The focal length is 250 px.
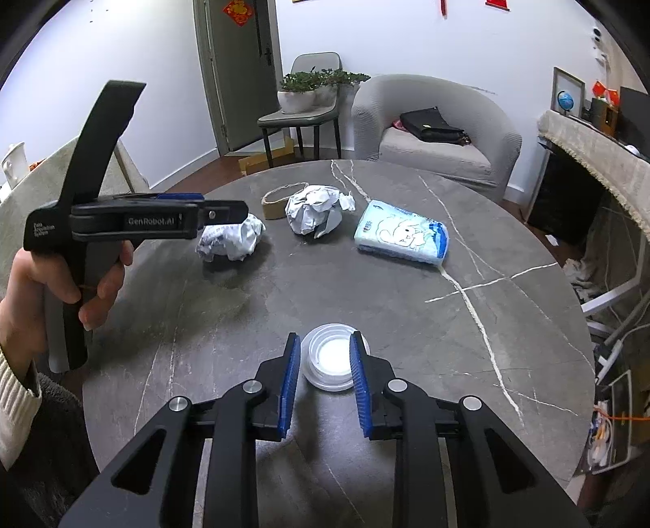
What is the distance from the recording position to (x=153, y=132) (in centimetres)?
140.6

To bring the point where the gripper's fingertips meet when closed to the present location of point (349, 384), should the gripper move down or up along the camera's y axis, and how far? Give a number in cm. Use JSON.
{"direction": "down", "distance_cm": 2.4}

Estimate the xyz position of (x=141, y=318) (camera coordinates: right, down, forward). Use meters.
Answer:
(-0.158, 0.039, 0.171)

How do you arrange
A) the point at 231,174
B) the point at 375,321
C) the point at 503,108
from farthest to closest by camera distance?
1. the point at 231,174
2. the point at 503,108
3. the point at 375,321

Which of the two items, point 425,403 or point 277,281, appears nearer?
point 425,403

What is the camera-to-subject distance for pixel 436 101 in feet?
3.351

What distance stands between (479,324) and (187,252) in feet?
0.872

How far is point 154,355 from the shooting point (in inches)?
5.79

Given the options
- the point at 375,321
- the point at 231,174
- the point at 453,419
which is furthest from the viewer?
the point at 231,174

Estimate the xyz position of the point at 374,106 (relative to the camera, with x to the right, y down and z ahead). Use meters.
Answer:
(0.193, -0.639, 0.785)

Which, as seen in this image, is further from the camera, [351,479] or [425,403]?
[351,479]

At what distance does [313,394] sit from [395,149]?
0.972 meters

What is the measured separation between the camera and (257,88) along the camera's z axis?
2.063 m

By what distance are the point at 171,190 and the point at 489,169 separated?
216.1cm

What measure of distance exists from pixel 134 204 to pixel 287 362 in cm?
11.2

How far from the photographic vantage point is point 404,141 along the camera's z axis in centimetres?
90.0

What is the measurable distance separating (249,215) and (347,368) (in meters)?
0.152

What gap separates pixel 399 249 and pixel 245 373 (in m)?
0.141

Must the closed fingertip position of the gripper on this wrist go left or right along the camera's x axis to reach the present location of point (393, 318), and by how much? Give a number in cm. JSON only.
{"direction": "right", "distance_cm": 4.5}

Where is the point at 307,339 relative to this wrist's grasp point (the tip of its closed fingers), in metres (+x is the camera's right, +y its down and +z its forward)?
(-0.011, 0.003, 0.016)

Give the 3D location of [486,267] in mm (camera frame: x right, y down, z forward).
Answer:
(142, -6, 185)

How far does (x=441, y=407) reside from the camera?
7.1cm

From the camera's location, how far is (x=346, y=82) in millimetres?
1089

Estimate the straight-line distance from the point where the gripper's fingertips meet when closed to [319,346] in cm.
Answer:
1.3

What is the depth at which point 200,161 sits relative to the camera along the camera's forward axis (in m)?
1.953

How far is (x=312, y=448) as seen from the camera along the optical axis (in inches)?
4.19

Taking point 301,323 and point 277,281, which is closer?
point 301,323
